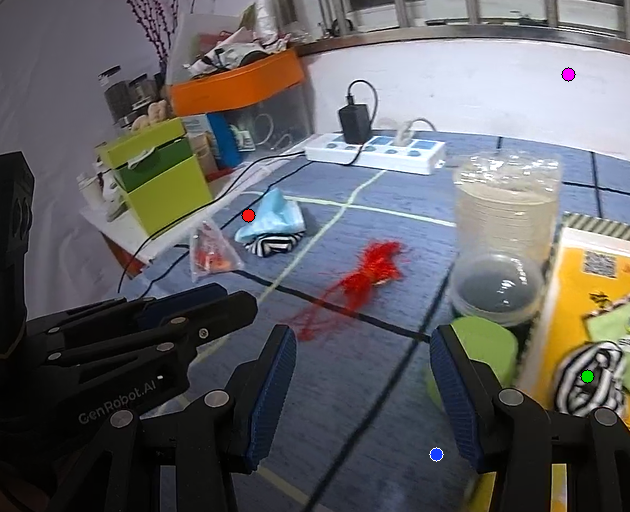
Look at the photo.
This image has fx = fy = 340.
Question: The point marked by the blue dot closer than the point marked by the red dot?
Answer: yes

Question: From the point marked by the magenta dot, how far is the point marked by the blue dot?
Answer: 56.3 centimeters

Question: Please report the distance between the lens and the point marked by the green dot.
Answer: 15.6 centimeters

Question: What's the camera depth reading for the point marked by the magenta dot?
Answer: 36.2 centimeters

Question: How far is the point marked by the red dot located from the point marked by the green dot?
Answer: 46.6 centimeters

